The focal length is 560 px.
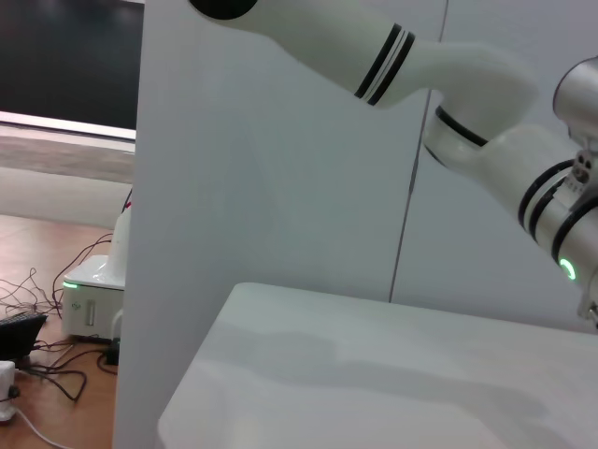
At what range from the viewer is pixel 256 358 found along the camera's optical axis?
0.546 m

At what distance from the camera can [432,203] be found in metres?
0.763

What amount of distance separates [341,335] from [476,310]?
0.846 ft

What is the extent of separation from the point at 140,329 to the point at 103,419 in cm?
89.8

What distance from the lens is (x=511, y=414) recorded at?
0.519m

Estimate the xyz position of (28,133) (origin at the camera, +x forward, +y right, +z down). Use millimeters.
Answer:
(5248, -2536, -855)

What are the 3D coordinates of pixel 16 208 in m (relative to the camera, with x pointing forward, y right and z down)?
(3.273, -1.651, -0.105)

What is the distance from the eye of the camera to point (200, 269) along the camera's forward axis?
79.6 cm

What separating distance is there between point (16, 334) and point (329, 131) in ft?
4.553

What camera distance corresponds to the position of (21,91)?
15.420 feet

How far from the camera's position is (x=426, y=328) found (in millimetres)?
706

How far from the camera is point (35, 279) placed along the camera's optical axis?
2396 millimetres

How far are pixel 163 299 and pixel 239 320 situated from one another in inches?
8.66

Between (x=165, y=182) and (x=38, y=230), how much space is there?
2.589 m

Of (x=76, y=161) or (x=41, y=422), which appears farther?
(x=76, y=161)

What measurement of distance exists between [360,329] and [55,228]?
9.262 ft

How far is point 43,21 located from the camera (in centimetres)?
451.1

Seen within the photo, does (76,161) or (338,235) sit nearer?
(338,235)

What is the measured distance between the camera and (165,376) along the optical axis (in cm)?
83.8

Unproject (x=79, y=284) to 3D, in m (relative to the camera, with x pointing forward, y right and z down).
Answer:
(1.922, -0.758, 0.197)

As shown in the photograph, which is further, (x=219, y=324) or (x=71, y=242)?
(x=71, y=242)

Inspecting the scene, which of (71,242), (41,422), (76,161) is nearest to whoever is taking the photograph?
(41,422)

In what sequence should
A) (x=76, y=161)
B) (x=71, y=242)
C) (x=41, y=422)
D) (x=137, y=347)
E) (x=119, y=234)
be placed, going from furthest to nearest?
1. (x=76, y=161)
2. (x=71, y=242)
3. (x=119, y=234)
4. (x=41, y=422)
5. (x=137, y=347)
